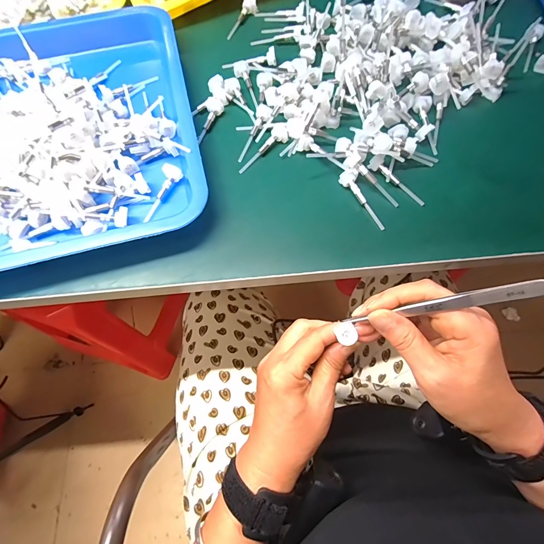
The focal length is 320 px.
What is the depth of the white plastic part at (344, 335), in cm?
26.0
